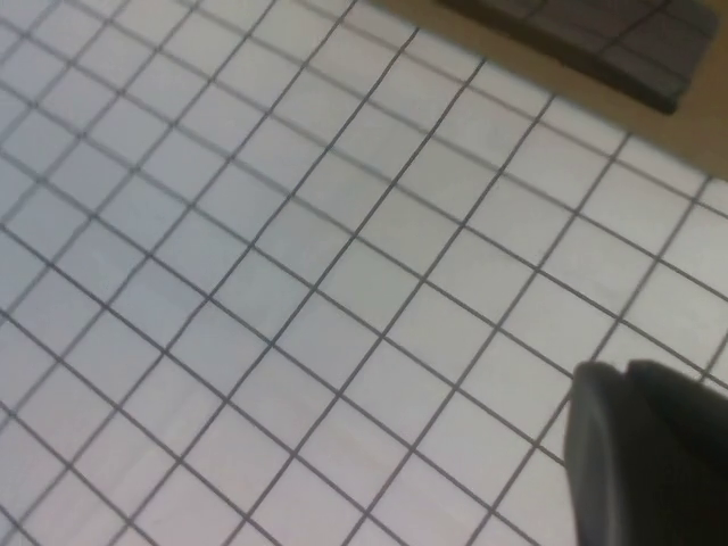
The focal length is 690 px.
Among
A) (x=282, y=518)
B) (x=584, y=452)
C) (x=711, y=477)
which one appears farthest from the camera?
(x=282, y=518)

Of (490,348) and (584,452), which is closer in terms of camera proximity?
(584,452)

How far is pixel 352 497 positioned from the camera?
0.36 metres

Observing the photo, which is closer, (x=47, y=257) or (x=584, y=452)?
(x=584, y=452)

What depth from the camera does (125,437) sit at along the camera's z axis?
390mm

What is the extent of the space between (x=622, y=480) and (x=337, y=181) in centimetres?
35.5

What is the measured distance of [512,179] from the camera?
0.40 m

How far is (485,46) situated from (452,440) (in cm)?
24.2

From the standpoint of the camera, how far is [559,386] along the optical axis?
1.184 feet

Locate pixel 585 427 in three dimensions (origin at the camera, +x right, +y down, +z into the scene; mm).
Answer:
(35, 23, 106)

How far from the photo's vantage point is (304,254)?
40.8 centimetres

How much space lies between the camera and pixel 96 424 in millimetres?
395

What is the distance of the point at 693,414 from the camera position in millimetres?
94

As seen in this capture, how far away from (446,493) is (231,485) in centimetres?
11.5

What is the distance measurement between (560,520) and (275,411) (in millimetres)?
157

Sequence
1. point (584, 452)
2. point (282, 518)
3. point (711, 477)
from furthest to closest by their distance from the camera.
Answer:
point (282, 518) > point (584, 452) > point (711, 477)

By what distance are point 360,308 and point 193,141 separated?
0.16m

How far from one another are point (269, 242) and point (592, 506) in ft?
1.07

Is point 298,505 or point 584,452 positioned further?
point 298,505

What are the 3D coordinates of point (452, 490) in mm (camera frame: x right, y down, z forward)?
(50, 108, 354)

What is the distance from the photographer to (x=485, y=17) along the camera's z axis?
42.8 centimetres

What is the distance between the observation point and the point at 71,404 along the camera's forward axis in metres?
0.40

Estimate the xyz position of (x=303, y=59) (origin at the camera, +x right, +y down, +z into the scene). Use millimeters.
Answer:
(-34, -144, 450)
